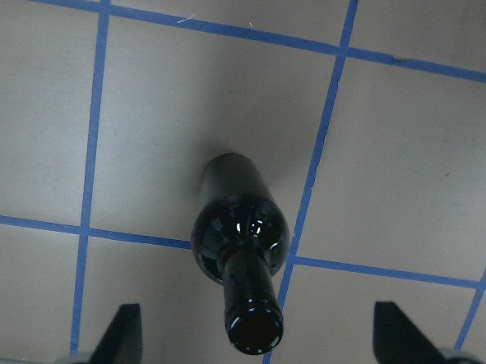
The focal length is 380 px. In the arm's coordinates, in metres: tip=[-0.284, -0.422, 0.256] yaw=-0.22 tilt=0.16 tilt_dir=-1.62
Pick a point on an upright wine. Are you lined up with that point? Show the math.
Upright wine: at (244, 223)
Going straight down, the gripper lands at: (239, 223)
Gap right in the picture ≈ 0.003 m
Gap up in the picture ≈ 0.000 m
Picture right, in the arm's axes = (cos(yaw), sin(yaw)) = (cos(-0.22), sin(-0.22)) = (0.976, -0.218)
Picture up, in the arm's axes = (-sin(yaw), cos(yaw)) = (0.218, 0.976)
Move = gap right × picture right + gap up × picture up = 0.003 × (0.976, -0.218) + 0.000 × (0.218, 0.976) = (0.003, -0.001) m
New position = tip + move = (-0.284, -0.422) + (0.003, -0.001) = (-0.281, -0.423) m
Distance to move = √(0.003² + (-0.001)²) = 0.003 m
Lined up (within 0.02 m)? 0.003 < 0.02, so yes
